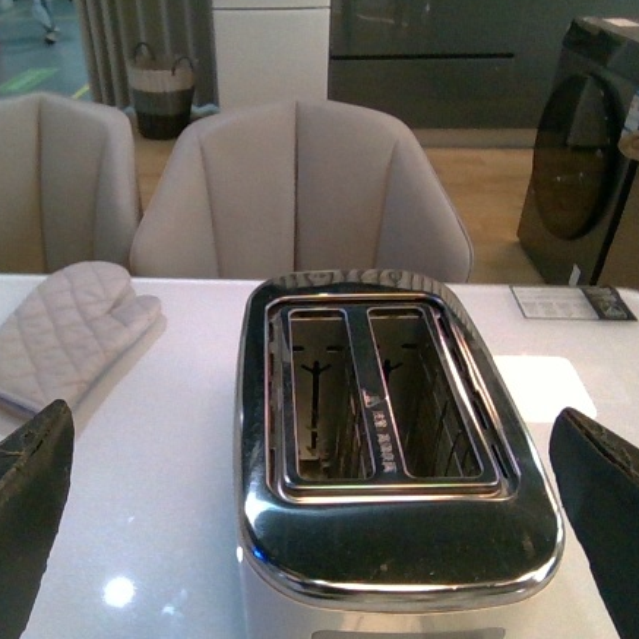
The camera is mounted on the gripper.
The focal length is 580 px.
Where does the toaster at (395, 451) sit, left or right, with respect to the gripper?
Right

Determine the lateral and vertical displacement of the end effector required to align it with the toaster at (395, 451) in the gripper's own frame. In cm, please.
Right 5.9 cm; down 14.7 cm

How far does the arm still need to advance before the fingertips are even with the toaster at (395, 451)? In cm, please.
~14.0 cm

